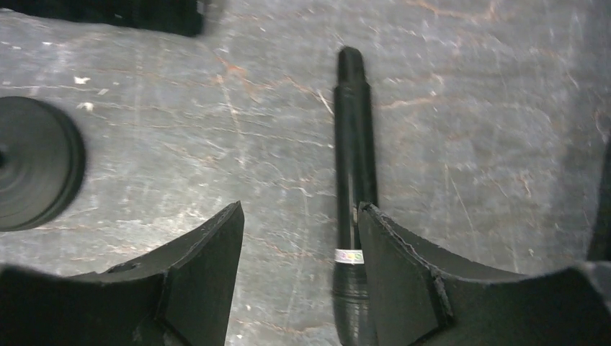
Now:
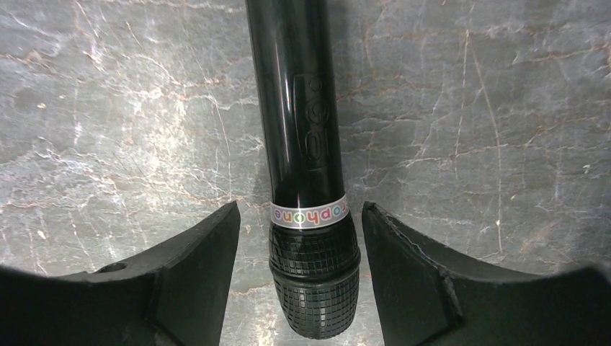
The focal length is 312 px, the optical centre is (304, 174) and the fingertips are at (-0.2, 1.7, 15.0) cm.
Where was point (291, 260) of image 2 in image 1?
[348, 284]
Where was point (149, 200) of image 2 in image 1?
[249, 250]
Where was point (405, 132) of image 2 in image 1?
[415, 219]
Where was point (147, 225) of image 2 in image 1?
[243, 269]
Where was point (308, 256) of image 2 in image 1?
[360, 281]
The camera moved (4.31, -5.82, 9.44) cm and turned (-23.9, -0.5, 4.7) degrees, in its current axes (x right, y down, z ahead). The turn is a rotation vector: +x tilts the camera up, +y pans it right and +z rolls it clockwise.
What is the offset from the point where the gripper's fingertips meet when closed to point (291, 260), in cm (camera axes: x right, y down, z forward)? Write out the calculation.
Match in image 1: (348, 284)
Lens distortion: small
Without the rotation = (348, 284) rotated by (23.9, 0.5, -4.7) degrees = (352, 146)
Shift in y = 146 - 260 = -114 px
Pixels from centre = 146 - 174 = -28 px
Depth = (focal length × move down - pixels from centre × move ahead) / shift = (312 × (-5.82) - (-28) × 9.44) / (-114) = (-1815.84 - (-264.32)) / (-114) = -1551.52 / (-114) = 13.6 cm
Right of the camera = (x - centre x) × depth / focal length = (291 - 304) × 13.6 / 312 = -0.6 cm
Down from the camera = (y - centre y) × depth / focal length = (260 - 174) × 13.6 / 312 = 3.7 cm
Offset = (right, down, depth) - fingertips = (-0.6, 3.7, 13.6) - (-0.2, 1.7, 15.0) = (-0.4, 2.0, -1.4) cm
Between the fingers? yes
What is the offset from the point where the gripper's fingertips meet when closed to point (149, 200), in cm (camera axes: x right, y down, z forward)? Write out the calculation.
Match in image 1: (249, 250)
Lens distortion: small
Without the rotation = (249, 250) rotated by (23.9, 0.5, -4.7) degrees = (254, 122)
Shift in x = 254 - 149 = 105 px
Pixels from centre = 254 - 304 = -50 px
Depth = (focal length × move right - pixels from centre × move ahead) / shift = (312 × 4.31 - (-50) × 9.44) / 105 = (1344.72 - (-472)) / 105 = 1816.72 / 105 = 17.3 cm
Right of the camera = (x - centre x) × depth / focal length = (149 - 304) × 17.3 / 312 = -8.6 cm
Down from the camera = (y - centre y) × depth / focal length = (200 - 174) × 17.3 / 312 = 1.4 cm
Offset = (right, down, depth) - fingertips = (-8.6, 1.4, 17.3) - (-0.2, 1.7, 15.0) = (-8.4, -0.3, 2.3) cm
Between the fingers? no
